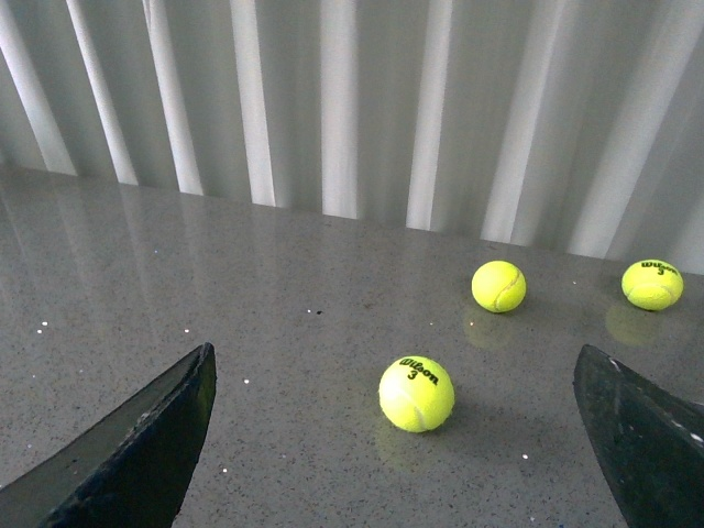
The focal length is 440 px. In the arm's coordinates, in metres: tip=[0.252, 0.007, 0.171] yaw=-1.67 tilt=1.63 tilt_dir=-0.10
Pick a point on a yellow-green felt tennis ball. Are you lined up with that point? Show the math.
Yellow-green felt tennis ball: pixel (416, 391)
Where the gripper would land if lowered vertically: below the picture
Error right in the picture ≈ 0.051 m
Error up in the picture ≈ 0.210 m
Picture right, in the arm's axes = (cos(yaw), sin(yaw)) = (cos(-1.67), sin(-1.67)) = (-0.099, -0.995)
Picture up, in the arm's axes = (-sin(yaw), cos(yaw)) = (0.995, -0.099)
Move = error right × picture right + error up × picture up = 0.051 × (-0.099, -0.995) + 0.210 × (0.995, -0.099) = (0.204, -0.072) m
New position = tip + move = (0.252, 0.007) + (0.204, -0.072) = (0.456, -0.065) m
Distance to move = √(0.204² + (-0.072)²) = 0.216 m
Lined up (within 0.02 m)? 0.216 ≥ 0.02, so no
